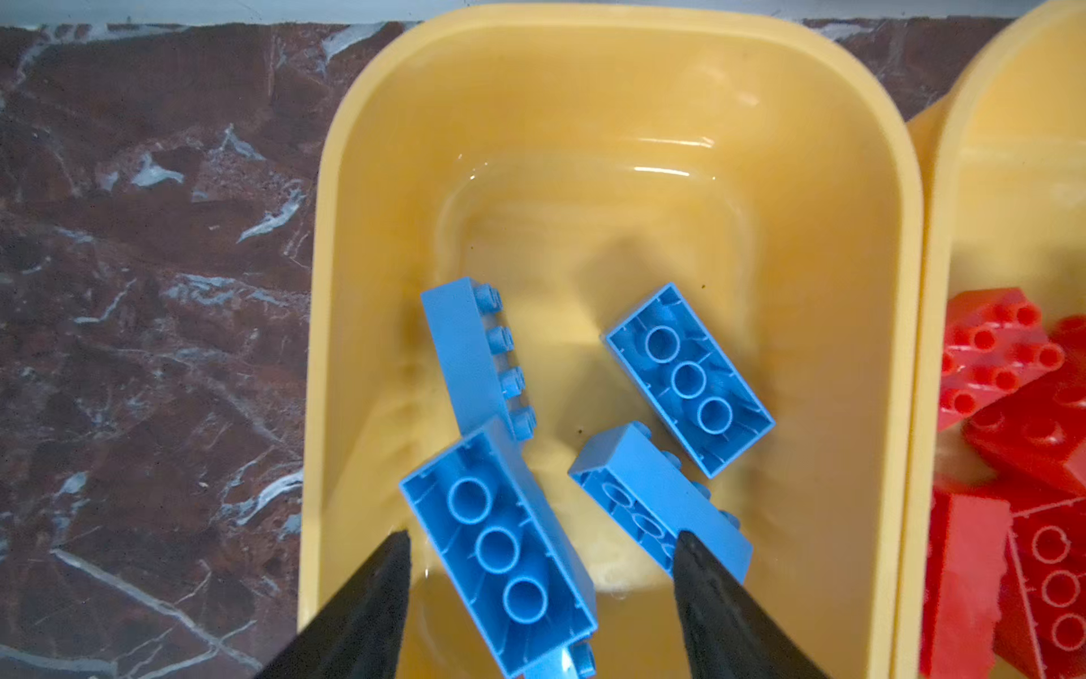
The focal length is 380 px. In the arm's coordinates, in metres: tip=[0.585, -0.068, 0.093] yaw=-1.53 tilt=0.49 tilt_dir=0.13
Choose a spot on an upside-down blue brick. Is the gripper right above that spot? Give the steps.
Upside-down blue brick: at (499, 546)
Spot straight below the gripper: (540, 520)
Error right in the image ≈ -0.012 m
Error up in the image ≈ -0.007 m
Image right, in the arm's axes = (cos(yaw), sin(yaw)) = (cos(-1.53), sin(-1.53)) = (0.041, -0.999)
Image up, in the arm's axes = (-sin(yaw), cos(yaw)) = (0.999, 0.041)
Move = error right · image right + error up · image up = -0.012 · (0.041, -0.999) + (-0.007) · (0.999, 0.041) = (-0.007, 0.012) m
Goal = tip + move = (0.585, -0.068) + (-0.007, 0.012) = (0.578, -0.056) m
Distance to move = √((-0.007)² + 0.012²) = 0.014 m
Lined up (within 0.02 m)? 0.014 < 0.02, so yes
